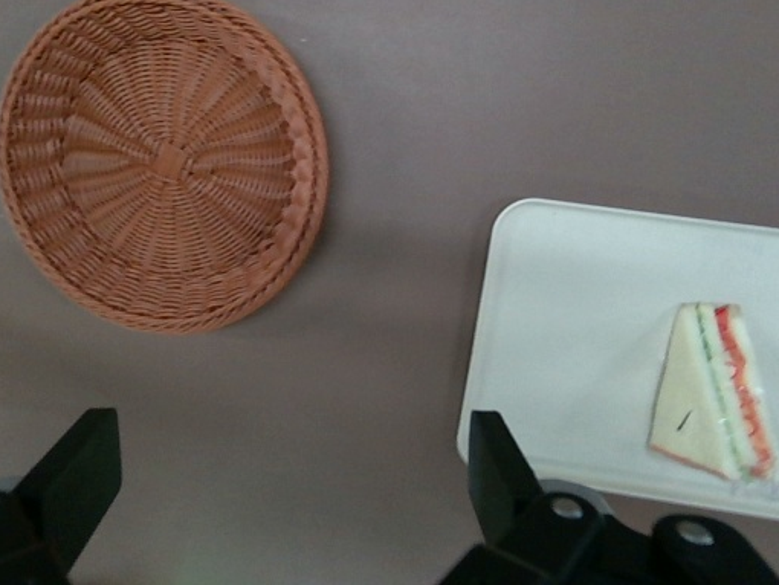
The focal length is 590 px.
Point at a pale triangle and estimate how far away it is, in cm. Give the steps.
Pixel: (711, 393)
Edge pixels: (713, 304), (713, 474)
Span in the image = 474 − 304 = 170 px
Actual span ≈ 14.3 cm
Depth = focal length × actual span ÷ span in the image = 590 × 14.3 ÷ 170 = 49.6 cm
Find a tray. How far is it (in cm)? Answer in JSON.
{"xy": [584, 327], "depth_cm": 53.5}
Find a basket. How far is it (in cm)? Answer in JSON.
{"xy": [162, 155], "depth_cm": 53.2}
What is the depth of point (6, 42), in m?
0.54
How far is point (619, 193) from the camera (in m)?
0.51
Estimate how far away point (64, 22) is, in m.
0.48
